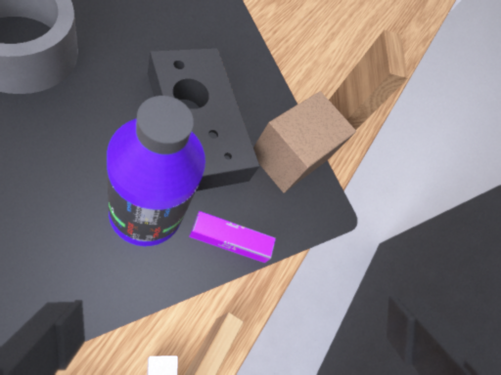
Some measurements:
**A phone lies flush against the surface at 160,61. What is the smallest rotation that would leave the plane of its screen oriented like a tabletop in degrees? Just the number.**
0

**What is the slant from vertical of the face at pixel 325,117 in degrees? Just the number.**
90

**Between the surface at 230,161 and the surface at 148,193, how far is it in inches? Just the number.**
5

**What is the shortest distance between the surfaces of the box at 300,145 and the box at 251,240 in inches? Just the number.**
2

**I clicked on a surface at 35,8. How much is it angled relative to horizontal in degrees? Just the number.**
90

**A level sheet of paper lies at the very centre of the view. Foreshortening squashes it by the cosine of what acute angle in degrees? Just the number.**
30

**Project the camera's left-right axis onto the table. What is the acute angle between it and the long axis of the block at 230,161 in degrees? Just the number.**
71

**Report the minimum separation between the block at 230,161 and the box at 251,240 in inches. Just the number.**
1

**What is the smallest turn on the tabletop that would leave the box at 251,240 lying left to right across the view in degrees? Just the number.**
14

